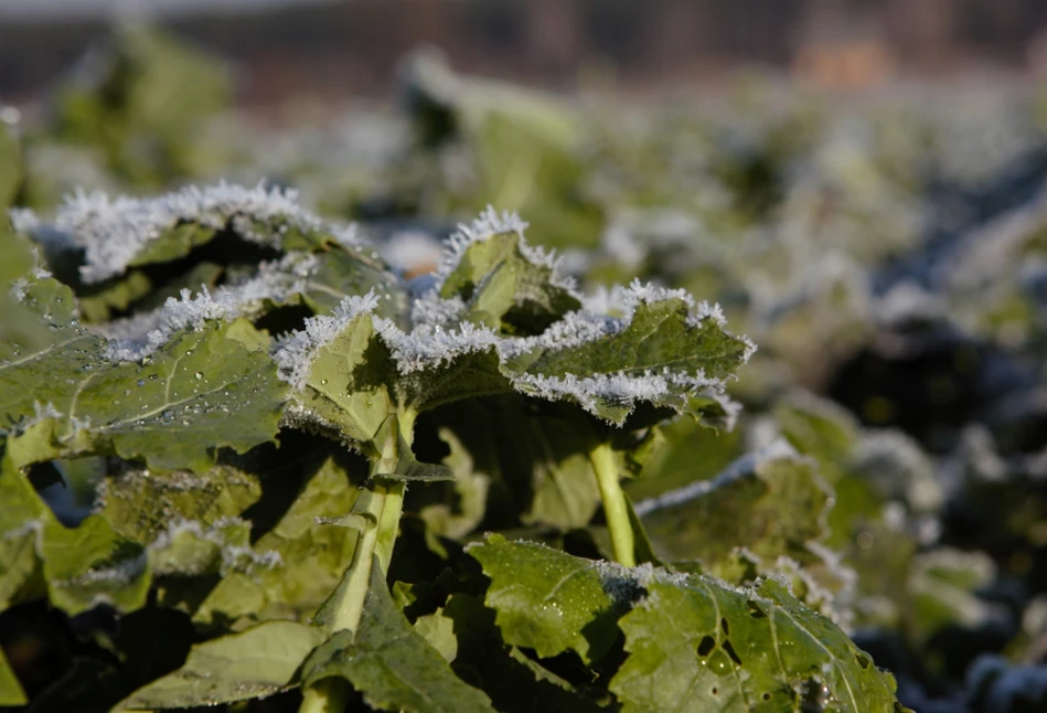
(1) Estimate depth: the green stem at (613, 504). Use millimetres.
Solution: The green stem at (613, 504) sits about 367 mm away.
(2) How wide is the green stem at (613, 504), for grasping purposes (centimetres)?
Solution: roughly 0.5 cm
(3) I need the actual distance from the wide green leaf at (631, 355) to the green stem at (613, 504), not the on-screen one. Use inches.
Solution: It comes to 1.4 in.
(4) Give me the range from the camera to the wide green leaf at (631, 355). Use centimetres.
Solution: It's 35.6 cm away.
